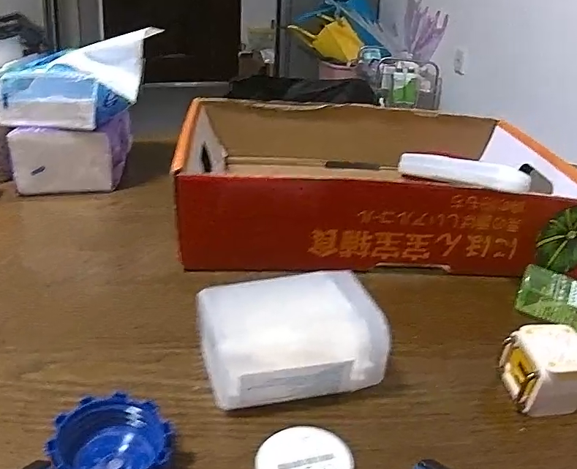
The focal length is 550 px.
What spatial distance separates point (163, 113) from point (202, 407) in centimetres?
364.0

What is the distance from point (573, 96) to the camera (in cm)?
117.5

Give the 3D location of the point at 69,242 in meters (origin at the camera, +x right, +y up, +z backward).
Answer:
(-0.166, -0.003, -0.396)

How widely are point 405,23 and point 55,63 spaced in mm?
2303

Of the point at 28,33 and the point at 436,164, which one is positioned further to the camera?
the point at 28,33

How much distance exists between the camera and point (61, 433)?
0.203 metres

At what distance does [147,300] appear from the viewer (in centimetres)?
33.1

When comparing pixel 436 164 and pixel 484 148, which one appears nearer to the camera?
pixel 436 164

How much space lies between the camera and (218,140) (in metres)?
0.546

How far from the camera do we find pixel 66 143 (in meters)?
0.459

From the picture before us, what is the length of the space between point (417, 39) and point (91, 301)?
225.9 cm

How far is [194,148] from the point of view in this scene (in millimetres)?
414

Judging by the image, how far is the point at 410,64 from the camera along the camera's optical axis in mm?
1971

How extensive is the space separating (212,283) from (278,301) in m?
0.099

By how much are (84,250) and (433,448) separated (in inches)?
11.02

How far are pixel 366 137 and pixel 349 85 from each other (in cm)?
110.6

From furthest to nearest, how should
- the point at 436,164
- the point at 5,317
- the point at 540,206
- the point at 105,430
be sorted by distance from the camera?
the point at 436,164, the point at 540,206, the point at 5,317, the point at 105,430

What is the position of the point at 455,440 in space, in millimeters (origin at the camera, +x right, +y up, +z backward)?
(82, -95, -240)

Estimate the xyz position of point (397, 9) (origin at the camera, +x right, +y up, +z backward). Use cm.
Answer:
(55.2, 113.7, -254.2)

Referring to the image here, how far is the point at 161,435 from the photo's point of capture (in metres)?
0.208

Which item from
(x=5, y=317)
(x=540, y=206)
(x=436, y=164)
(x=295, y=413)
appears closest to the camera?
(x=295, y=413)

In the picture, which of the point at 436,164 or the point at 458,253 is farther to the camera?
the point at 436,164

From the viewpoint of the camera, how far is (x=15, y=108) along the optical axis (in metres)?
0.447
